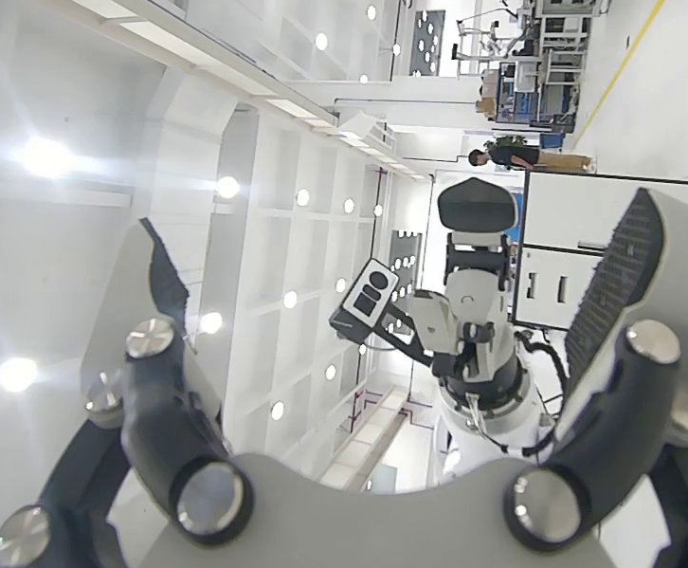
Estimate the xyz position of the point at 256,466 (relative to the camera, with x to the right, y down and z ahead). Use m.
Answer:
(-0.012, 0.025, 0.070)

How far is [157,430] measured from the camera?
76mm

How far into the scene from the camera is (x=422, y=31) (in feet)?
20.230

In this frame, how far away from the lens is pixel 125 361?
88 mm

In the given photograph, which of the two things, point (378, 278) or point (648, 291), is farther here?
point (378, 278)

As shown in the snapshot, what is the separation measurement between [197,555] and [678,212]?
0.320 ft

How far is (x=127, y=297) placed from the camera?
98 millimetres

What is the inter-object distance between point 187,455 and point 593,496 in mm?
59

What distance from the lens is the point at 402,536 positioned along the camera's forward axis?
0.062 metres

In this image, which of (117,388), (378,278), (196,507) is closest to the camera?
(196,507)

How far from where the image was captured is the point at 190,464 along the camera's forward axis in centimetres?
7.3

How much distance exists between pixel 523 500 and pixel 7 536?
76 millimetres

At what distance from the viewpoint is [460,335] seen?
1.135 ft

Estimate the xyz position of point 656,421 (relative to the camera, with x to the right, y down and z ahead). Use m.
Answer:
(0.048, 0.021, 0.070)

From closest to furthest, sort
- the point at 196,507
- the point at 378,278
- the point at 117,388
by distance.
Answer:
the point at 196,507 < the point at 117,388 < the point at 378,278

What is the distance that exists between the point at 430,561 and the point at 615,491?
29 mm

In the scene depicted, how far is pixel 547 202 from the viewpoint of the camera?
2254 millimetres

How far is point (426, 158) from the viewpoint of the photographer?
20.985 feet

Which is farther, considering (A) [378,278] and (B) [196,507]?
(A) [378,278]

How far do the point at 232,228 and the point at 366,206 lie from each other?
2.785 meters

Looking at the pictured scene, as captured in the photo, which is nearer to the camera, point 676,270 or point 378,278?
point 676,270

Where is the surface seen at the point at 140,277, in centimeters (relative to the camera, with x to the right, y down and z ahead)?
(-4.3, -0.2, 10.0)
